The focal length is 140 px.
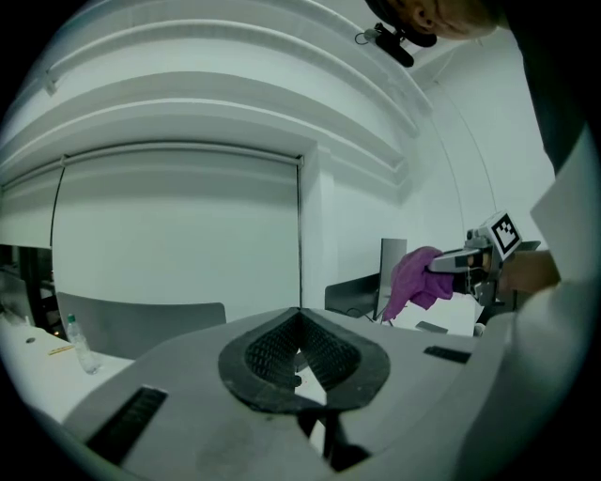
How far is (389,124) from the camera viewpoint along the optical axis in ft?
3.589

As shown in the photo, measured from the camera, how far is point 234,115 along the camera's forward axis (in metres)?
0.516

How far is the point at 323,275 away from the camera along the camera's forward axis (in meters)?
0.689

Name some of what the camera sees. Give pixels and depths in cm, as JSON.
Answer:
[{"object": "cloth", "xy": [413, 279], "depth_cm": 22.4}]

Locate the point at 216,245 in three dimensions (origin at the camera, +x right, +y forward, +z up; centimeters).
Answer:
(-42.4, 66.1, -3.3)

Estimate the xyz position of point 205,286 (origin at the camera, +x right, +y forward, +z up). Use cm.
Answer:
(-47.7, 61.9, -23.8)

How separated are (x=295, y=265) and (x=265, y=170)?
611mm

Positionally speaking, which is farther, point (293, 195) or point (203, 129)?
point (293, 195)

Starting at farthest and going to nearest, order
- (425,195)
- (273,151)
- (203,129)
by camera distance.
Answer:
(425,195), (273,151), (203,129)

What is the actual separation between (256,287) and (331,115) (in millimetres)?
1151

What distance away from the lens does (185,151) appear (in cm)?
58.6

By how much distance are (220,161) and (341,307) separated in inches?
40.39

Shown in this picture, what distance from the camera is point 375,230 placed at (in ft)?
3.149

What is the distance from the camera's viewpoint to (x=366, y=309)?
76.2cm

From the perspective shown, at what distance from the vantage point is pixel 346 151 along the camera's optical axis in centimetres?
87.6

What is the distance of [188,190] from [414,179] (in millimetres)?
1795

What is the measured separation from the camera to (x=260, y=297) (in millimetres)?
746

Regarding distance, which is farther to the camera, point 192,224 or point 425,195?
point 425,195
